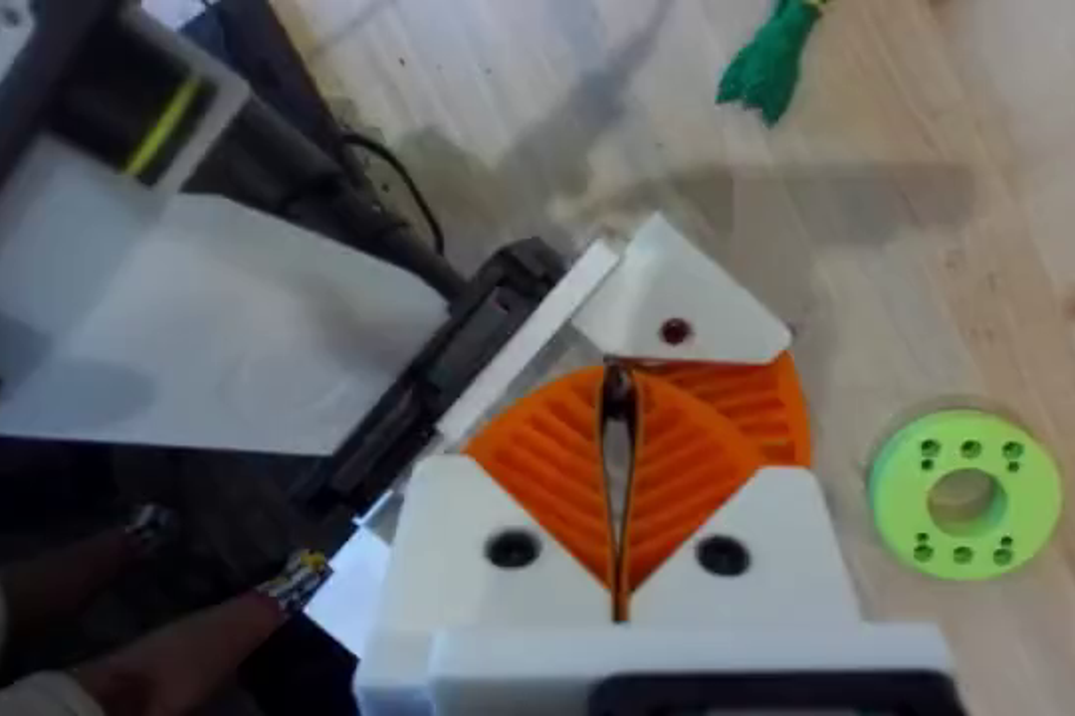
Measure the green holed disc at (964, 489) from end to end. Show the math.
Physical size ≈ 9.1 cm
Edge pixels: (964, 410), (964, 579)
Size in the image = 579 − 410 = 169 px
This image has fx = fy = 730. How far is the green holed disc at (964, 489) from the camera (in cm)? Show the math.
Distance = focal length × physical size ÷ size in the image = 730 × 9.1 ÷ 169 = 39.3 cm
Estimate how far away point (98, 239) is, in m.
0.125
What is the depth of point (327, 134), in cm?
39.4
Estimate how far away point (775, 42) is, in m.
0.335
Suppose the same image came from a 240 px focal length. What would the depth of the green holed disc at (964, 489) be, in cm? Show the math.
Distance = focal length × physical size ÷ size in the image = 240 × 9.1 ÷ 169 = 12.9 cm
